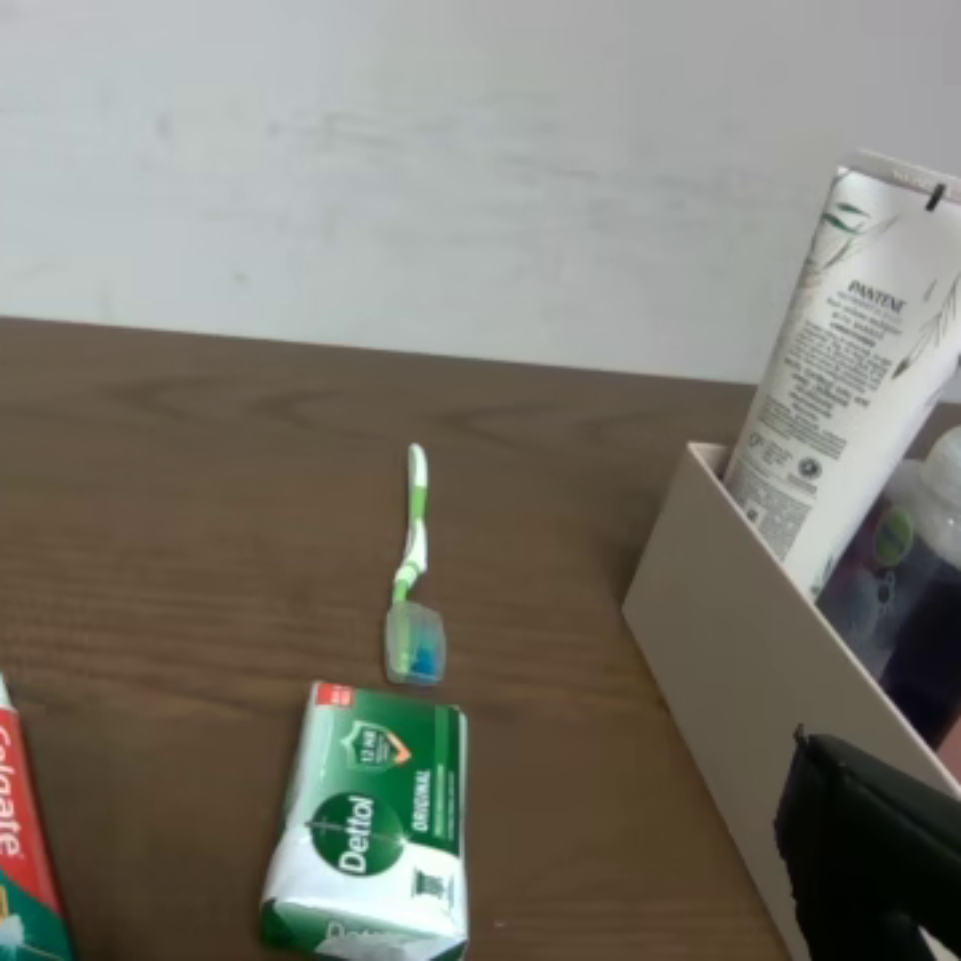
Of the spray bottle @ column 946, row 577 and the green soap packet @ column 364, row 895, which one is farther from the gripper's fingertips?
The spray bottle
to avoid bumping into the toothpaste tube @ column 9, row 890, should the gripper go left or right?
Right
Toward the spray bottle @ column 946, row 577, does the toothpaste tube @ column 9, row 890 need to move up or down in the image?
Up
